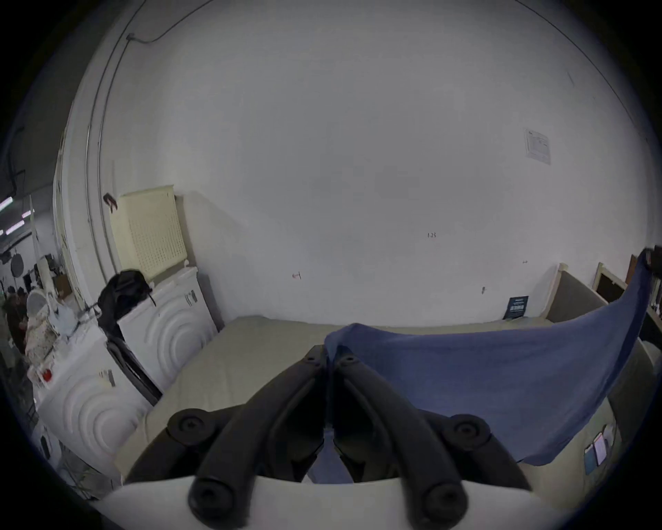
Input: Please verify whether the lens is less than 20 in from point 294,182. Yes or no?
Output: no
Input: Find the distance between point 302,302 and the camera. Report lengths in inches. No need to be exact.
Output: The depth is 40 in.
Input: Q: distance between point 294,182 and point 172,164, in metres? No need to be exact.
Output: I'd say 0.86 m.
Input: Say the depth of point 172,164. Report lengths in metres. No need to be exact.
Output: Estimated at 0.83 m.
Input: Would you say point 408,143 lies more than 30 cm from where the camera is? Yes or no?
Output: yes
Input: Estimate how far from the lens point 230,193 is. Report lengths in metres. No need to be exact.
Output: Looks like 0.85 m.
